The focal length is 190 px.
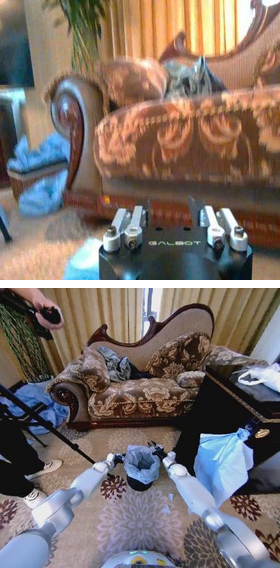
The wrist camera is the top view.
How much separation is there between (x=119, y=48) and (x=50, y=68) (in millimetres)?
874

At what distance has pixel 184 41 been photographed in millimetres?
1614

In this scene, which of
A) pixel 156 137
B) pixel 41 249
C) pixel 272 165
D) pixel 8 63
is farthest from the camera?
pixel 8 63

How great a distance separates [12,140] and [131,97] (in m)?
1.866

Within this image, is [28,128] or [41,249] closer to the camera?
[41,249]

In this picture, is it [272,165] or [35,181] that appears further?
[35,181]

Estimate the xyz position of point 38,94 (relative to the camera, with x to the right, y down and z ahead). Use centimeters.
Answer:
(-119.1, -39.9, 237.0)

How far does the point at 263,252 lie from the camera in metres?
0.686

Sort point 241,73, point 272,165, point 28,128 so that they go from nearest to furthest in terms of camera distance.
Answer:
point 272,165 → point 241,73 → point 28,128

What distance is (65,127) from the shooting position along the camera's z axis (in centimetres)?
100.3

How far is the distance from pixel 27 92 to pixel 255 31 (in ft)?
7.558

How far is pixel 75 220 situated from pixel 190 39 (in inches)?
67.42

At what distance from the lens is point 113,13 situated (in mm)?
2496

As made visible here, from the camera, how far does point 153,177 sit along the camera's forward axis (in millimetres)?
713

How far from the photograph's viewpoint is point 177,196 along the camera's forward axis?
0.755 meters

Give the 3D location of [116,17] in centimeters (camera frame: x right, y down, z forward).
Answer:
(-29.4, -117.4, 247.7)

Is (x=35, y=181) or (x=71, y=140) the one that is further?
(x=35, y=181)

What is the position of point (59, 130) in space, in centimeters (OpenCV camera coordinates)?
(-41.3, -3.7, 102.7)

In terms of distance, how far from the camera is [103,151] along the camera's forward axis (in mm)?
814

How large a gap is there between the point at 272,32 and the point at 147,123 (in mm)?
1126

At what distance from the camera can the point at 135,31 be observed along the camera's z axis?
2339 mm

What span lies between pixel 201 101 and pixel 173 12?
174.0 centimetres

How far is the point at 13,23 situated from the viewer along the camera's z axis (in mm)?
2026
